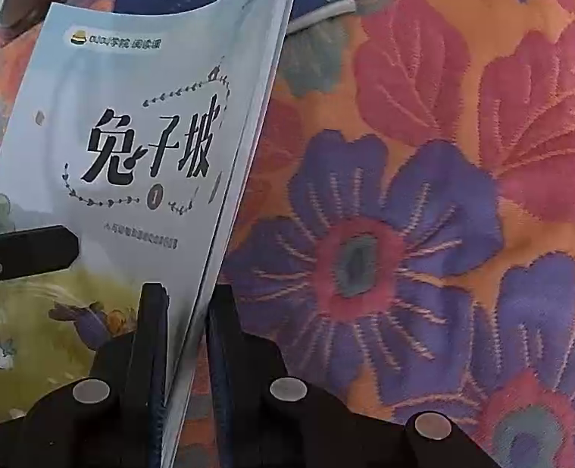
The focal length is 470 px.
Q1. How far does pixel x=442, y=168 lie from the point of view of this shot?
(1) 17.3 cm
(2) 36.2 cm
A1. (1) 17.3 cm

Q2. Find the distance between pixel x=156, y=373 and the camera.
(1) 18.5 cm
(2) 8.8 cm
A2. (2) 8.8 cm

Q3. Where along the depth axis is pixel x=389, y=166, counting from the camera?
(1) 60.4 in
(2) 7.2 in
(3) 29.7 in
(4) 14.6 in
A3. (2) 7.2 in

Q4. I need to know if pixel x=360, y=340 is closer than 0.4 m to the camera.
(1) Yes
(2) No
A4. (1) Yes

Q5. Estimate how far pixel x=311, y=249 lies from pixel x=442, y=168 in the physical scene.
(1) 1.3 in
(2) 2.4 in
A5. (2) 2.4 in

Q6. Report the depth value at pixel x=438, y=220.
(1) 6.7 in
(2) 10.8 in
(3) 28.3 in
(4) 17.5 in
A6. (1) 6.7 in

